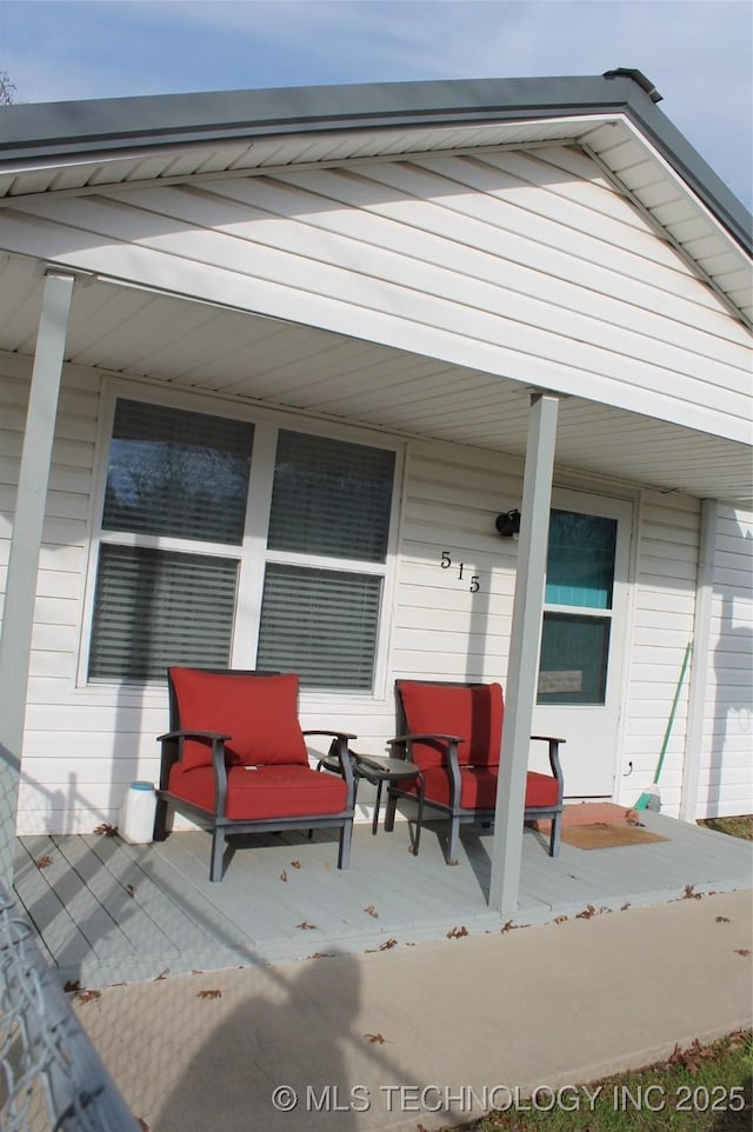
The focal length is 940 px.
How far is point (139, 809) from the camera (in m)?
4.512
